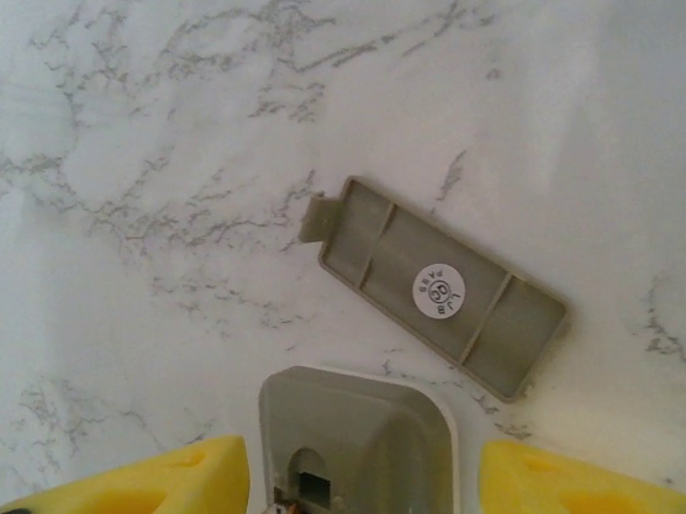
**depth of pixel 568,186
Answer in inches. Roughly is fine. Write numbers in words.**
three inches

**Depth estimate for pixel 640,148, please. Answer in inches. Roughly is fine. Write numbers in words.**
three inches

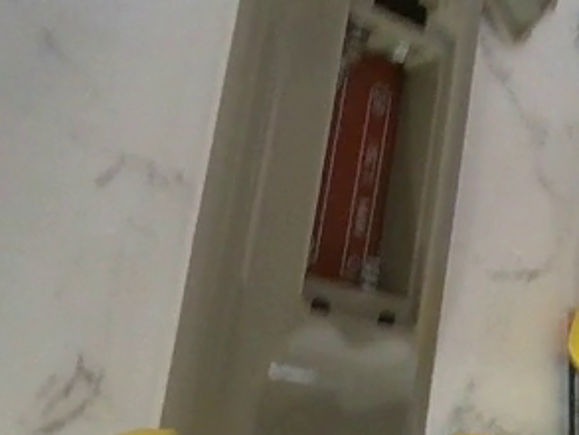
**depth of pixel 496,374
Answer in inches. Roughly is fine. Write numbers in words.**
seven inches

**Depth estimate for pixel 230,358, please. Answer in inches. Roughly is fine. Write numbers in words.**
five inches

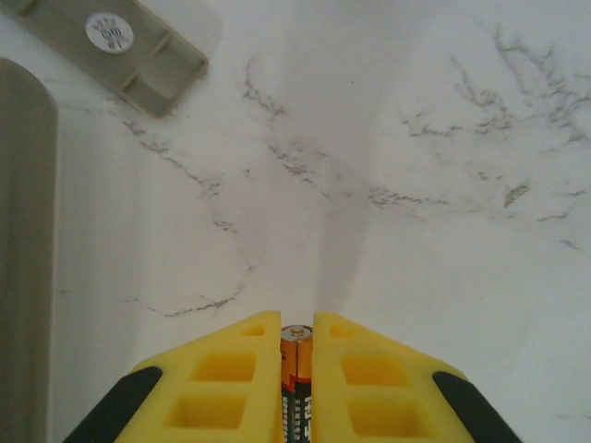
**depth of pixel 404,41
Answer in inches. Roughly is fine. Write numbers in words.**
five inches

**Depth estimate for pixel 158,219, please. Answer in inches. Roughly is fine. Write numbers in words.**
four inches

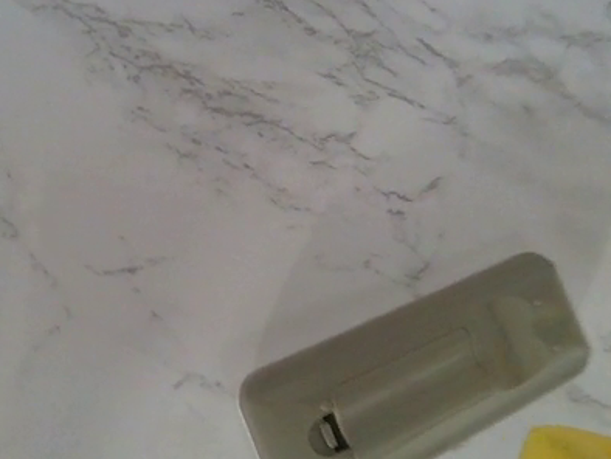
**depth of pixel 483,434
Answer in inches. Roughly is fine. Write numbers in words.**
nine inches

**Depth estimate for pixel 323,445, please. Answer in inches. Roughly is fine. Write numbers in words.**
seven inches

